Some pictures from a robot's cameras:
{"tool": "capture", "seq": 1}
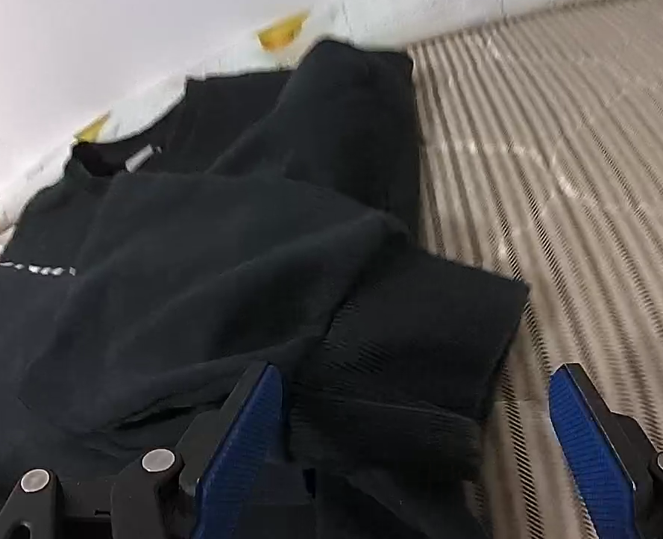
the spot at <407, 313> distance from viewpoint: 14.2 cm
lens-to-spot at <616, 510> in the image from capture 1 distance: 6.2 cm
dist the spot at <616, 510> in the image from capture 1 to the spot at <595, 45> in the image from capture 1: 29.4 cm
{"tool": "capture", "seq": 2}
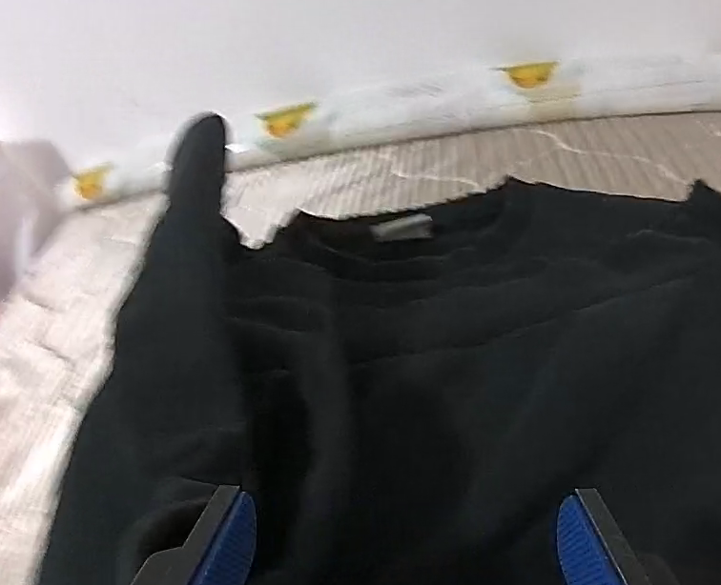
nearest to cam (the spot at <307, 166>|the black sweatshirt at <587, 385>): The black sweatshirt at <587, 385>
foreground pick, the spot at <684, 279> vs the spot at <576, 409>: The spot at <576, 409>
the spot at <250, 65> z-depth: 61.0 cm
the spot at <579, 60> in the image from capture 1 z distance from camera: 24.0 cm
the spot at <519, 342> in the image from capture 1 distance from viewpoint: 15.9 cm
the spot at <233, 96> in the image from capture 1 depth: 35.8 cm
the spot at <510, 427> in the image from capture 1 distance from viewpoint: 14.2 cm
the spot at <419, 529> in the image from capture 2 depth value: 20.1 cm
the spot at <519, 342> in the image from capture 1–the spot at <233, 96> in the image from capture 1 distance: 30.2 cm
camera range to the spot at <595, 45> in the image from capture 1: 24.4 cm
